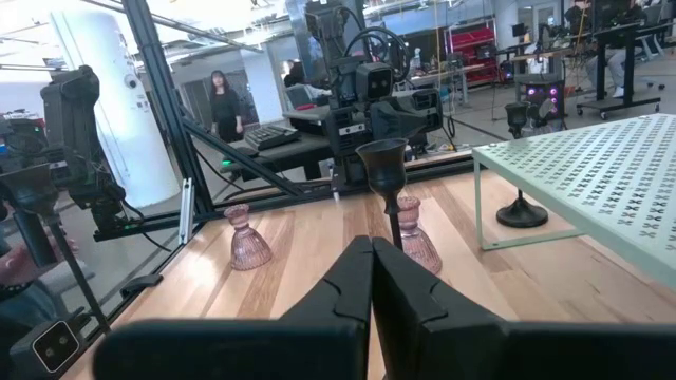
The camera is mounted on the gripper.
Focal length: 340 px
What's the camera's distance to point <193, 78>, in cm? Its depth is about 407.4 cm.
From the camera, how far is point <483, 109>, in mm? The camera is 4519 mm from point <483, 109>.
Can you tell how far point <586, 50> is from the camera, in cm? It's 395.2 cm away.
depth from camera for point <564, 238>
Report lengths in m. Its depth is about 0.435 m.
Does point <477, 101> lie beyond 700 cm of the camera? No.
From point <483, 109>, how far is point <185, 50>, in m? ~3.758 m
